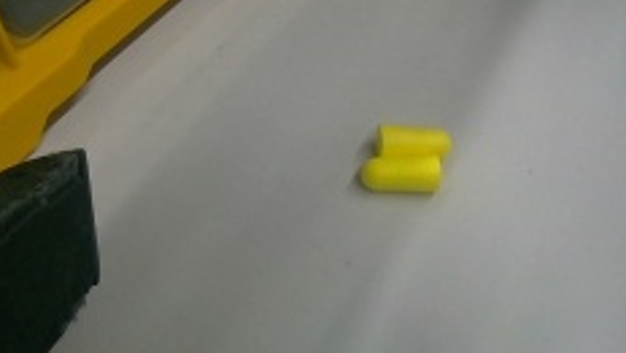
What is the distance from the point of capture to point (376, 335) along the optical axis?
16.8cm

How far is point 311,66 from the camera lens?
0.750ft

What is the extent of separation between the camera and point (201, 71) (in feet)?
0.737

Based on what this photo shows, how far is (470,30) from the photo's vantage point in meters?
0.243

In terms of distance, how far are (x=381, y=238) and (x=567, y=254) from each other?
59mm

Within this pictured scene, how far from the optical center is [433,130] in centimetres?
19.8

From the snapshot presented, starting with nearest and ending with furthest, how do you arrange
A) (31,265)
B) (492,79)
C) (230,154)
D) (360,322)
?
(31,265), (360,322), (230,154), (492,79)

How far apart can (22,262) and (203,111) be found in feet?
0.481

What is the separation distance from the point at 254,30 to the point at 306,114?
0.050m

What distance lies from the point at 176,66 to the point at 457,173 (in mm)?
114

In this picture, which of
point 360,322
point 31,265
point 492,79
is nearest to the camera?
point 31,265

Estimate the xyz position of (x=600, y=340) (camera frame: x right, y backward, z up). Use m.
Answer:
(0.082, -0.168, -0.047)

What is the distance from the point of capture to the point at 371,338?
16.7 centimetres

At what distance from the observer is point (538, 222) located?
190 millimetres

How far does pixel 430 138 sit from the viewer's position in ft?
0.638

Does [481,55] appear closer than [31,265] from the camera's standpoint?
No

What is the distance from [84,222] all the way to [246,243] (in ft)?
0.328

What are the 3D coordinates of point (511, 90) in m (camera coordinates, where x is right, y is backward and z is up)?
(0.077, -0.224, 0.034)

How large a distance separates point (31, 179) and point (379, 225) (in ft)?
0.410

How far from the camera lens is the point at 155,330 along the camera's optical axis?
0.167 metres

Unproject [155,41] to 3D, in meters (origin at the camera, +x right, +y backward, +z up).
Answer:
(-0.063, -0.233, 0.054)

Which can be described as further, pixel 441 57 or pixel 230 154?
pixel 441 57
